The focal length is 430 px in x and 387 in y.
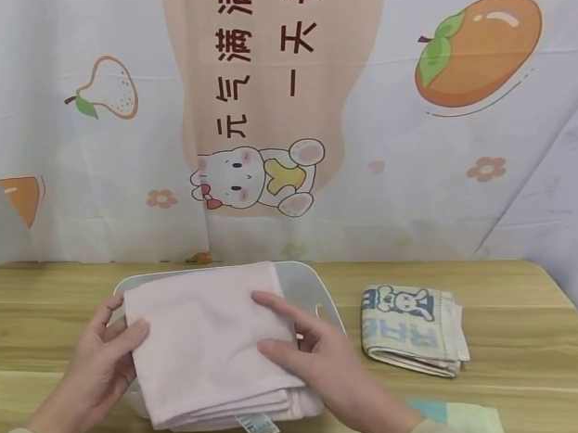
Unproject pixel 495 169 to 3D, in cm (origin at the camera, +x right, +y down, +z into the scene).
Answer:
(28.3, -7.5, 71.2)

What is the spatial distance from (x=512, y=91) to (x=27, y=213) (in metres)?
0.70

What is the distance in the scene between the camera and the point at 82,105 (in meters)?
0.56

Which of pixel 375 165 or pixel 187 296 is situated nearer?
pixel 187 296

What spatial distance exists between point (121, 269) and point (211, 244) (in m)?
0.19

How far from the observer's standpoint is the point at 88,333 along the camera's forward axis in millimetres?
436

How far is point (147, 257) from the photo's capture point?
788 millimetres

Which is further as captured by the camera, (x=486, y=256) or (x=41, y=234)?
(x=486, y=256)

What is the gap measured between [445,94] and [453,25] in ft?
0.31

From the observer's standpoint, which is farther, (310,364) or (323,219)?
(323,219)

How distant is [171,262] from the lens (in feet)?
2.63

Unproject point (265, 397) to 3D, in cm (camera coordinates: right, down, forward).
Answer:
(-2.4, 20.0, 43.9)

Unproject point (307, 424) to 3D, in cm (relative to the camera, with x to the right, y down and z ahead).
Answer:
(2.1, 29.2, 57.2)

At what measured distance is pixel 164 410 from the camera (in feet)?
1.39

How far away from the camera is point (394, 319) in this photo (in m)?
0.71

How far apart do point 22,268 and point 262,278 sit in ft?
1.79

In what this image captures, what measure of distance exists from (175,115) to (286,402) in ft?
1.37

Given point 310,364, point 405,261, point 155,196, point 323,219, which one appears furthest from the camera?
point 405,261

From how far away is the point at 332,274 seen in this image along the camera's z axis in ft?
2.65

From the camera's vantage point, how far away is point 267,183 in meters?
0.68

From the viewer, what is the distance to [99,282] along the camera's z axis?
75.0 centimetres

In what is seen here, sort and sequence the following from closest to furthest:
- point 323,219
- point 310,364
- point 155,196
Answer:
point 310,364 → point 155,196 → point 323,219

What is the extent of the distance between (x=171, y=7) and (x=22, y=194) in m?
0.36
